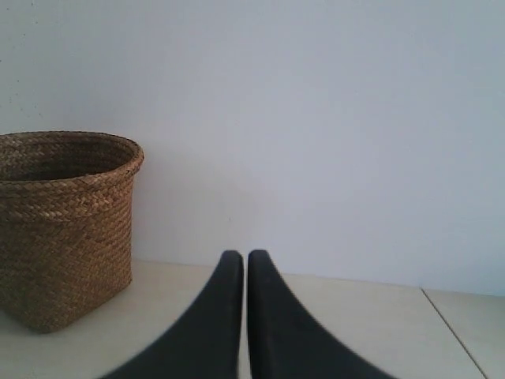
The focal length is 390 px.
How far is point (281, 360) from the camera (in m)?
0.06
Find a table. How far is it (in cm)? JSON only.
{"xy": [454, 332], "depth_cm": 63.8}
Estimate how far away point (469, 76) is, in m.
0.60
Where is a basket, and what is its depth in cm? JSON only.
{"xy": [63, 225], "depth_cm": 49.1}
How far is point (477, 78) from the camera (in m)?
0.60
